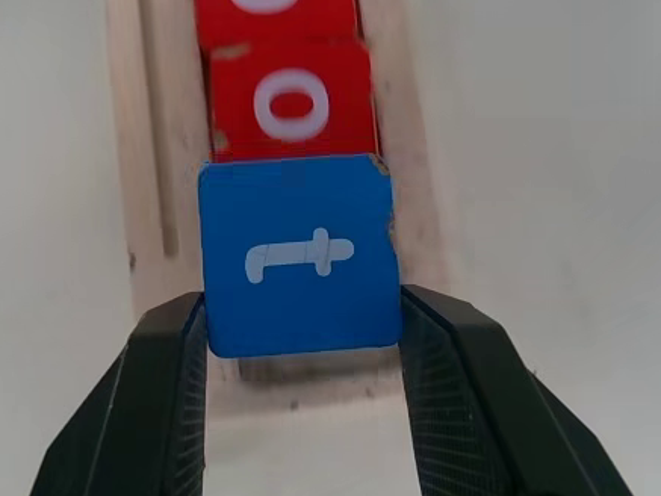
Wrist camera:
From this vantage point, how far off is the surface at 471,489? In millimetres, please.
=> 69 millimetres
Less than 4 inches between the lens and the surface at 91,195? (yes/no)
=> No
